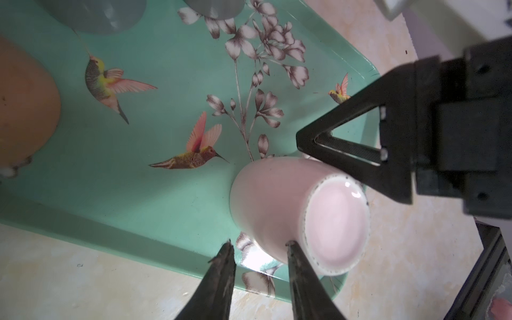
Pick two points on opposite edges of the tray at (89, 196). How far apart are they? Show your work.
Actual span ≈ 21.8 cm
Opposite edges: (130, 258), (196, 14)
Span in the image = sqrt((196 - 130)^2 + (258 - 14)^2) = 253 px
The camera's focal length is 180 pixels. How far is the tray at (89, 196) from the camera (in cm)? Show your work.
Depth = focal length * actual span / span in the image = 180 * 21.8 / 253 = 15.5 cm
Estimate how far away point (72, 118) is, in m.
0.14
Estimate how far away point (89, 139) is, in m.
0.14
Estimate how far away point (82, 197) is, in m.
0.14
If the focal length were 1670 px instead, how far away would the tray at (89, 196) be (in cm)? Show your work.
Depth = focal length * actual span / span in the image = 1670 * 21.8 / 253 = 143.9 cm
